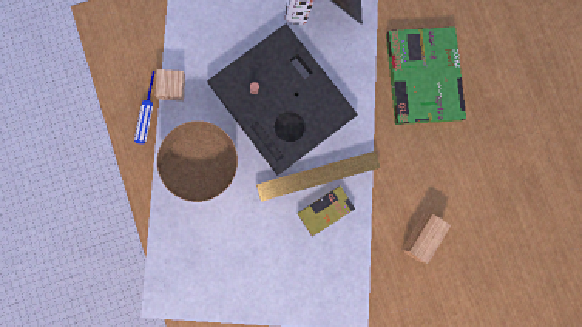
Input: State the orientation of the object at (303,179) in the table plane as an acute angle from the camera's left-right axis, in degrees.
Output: 16 deg.
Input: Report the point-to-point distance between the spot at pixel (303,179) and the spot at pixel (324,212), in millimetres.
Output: 67 mm.
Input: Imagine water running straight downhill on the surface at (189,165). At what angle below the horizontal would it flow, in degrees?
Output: 0 deg.
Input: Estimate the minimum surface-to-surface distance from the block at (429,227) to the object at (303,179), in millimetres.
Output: 113 mm.
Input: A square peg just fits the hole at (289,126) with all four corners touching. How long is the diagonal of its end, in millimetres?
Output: 55 mm.
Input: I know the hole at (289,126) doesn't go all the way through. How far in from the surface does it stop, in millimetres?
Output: 33 mm.
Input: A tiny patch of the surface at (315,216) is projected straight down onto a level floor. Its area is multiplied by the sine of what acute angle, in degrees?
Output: 89 deg.
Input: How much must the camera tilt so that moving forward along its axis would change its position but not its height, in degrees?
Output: 84 deg.
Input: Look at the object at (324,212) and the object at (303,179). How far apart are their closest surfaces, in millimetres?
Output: 11 mm.
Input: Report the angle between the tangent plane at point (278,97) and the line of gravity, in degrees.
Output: 90 deg.
